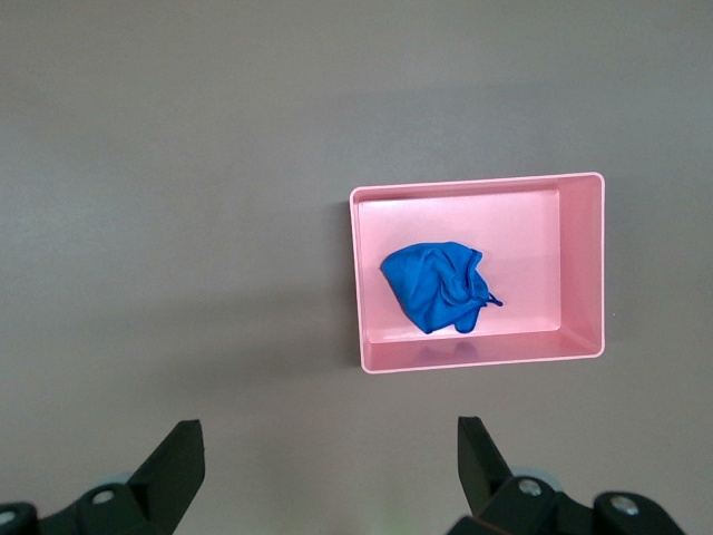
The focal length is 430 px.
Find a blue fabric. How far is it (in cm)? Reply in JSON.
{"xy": [437, 283], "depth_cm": 61.6}
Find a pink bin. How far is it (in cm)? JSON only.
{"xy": [536, 227], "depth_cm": 64.1}
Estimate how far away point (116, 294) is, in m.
0.65
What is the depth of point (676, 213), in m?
0.64
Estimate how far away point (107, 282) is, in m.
0.65
